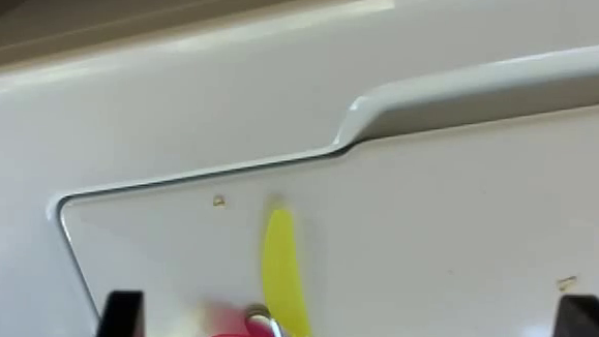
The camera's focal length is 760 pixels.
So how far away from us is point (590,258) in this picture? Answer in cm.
41.0
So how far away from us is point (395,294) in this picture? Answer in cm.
43.3
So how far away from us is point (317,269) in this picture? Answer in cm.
43.3
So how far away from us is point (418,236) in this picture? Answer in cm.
41.7
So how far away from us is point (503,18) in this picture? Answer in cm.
36.3
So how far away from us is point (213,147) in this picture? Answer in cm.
40.8
